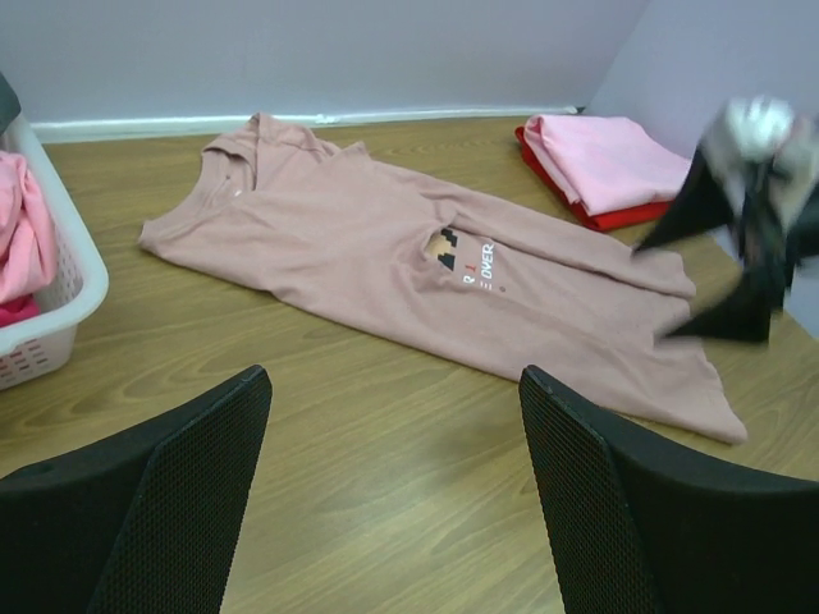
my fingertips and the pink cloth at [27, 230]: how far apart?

approx. 13.0 in

